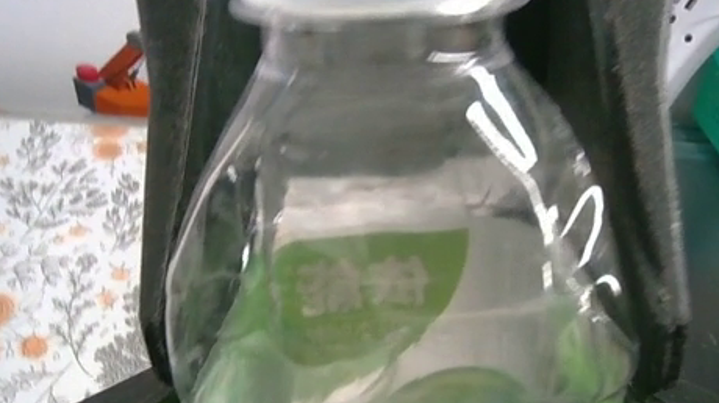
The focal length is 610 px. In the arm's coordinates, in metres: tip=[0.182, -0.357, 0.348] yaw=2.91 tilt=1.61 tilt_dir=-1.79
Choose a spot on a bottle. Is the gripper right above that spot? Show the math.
Bottle: pixel (410, 385)
Spot straight below the gripper: below the picture
Offset right in the picture ≈ -0.007 m
Offset up in the picture ≈ -0.049 m, ignoring height (the point only appears above the landing spot because of the viewpoint)
Picture right, in the arm's axes = (cos(yaw), sin(yaw)) = (cos(2.91), sin(2.91)) = (-0.973, 0.230)
Picture up, in the arm's axes = (-sin(yaw), cos(yaw)) = (-0.230, -0.973)
Move = offset right × picture right + offset up × picture up = -0.007 × (-0.973, 0.230) + (-0.049) × (-0.230, -0.973) = (0.018, 0.046) m
Target = tip + move = (0.182, -0.357) + (0.018, 0.046) = (0.200, -0.311) m
Distance to move = √(0.018² + 0.046²) = 0.049 m
Lined up (within 0.02 m)? 0.049 ≥ 0.02, so no
